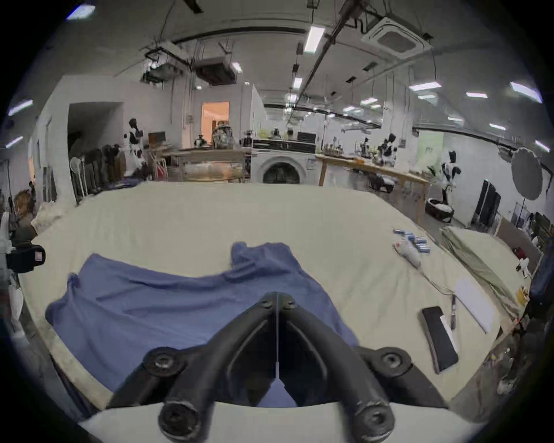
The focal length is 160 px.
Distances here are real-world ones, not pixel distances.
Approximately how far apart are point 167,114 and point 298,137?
589.6cm

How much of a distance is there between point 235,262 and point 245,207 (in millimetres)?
337

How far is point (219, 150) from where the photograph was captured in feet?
4.81

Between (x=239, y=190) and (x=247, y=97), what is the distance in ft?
20.15

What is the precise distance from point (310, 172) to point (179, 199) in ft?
3.85

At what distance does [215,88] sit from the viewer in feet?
15.35

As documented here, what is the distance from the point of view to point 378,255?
432mm

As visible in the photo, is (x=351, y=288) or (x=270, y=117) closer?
(x=351, y=288)

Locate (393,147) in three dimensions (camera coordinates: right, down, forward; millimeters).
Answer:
(2885, -1847, 3139)

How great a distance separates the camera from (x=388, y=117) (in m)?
4.58

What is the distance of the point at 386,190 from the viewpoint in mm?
3613

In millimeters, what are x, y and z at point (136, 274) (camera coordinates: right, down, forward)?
(-346, 129, 291)

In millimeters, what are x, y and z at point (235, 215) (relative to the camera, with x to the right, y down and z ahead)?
(-153, -25, 600)

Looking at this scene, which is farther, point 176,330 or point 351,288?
point 351,288

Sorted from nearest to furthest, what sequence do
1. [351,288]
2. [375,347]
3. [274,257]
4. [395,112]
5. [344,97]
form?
1. [375,347]
2. [351,288]
3. [274,257]
4. [395,112]
5. [344,97]

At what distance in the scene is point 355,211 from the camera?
71.8 centimetres

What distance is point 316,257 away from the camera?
418 millimetres

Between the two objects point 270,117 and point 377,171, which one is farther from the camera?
point 270,117

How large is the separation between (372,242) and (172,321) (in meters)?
0.59

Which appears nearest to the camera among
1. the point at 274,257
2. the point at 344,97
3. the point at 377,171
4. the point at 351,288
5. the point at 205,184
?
the point at 351,288

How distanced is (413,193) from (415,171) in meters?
0.77

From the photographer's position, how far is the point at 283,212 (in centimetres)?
64.4

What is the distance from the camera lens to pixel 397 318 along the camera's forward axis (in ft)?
0.79
